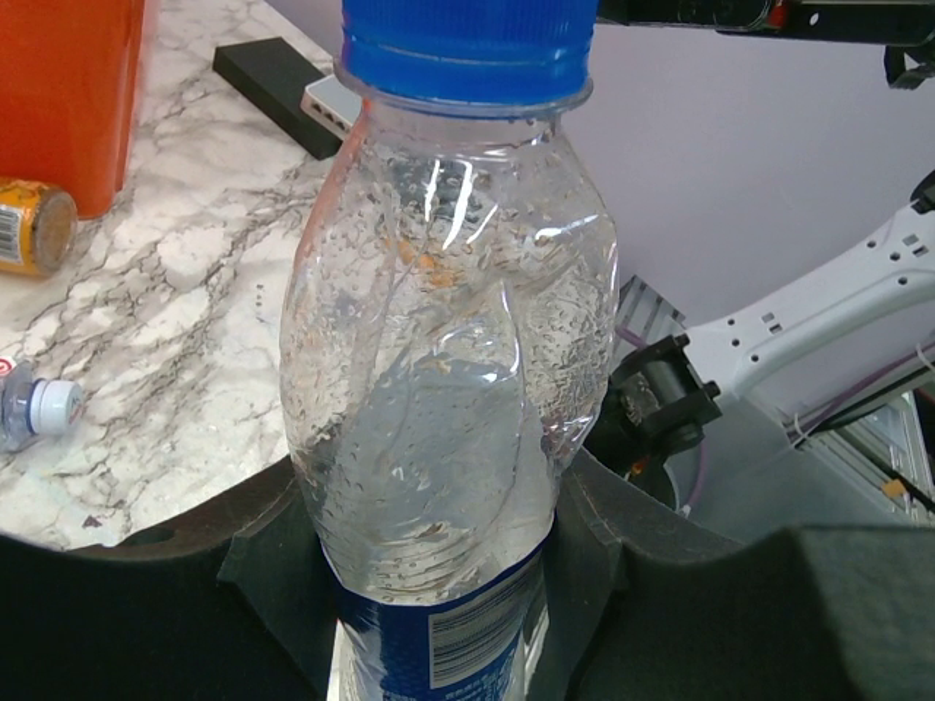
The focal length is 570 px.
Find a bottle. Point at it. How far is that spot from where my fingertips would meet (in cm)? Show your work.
Where the fingertips would meet: pixel (446, 430), depth: about 14.9 cm
Bottle: pixel (440, 367), depth: about 7.5 cm
Ahead = object depth - fingertip depth = 7.5 - 14.9 = -7.4 cm
Right of the fingertips: about 0.3 cm
Down from the fingertips: about -1.8 cm
Straight-line distance = sqrt(ahead^2 + right^2 + down^2) = sqrt((-7.4)^2 + 0.3^2 + (-1.8)^2) = 7.6 cm
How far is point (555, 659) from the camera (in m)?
0.103
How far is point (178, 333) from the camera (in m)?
0.431
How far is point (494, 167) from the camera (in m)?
0.072
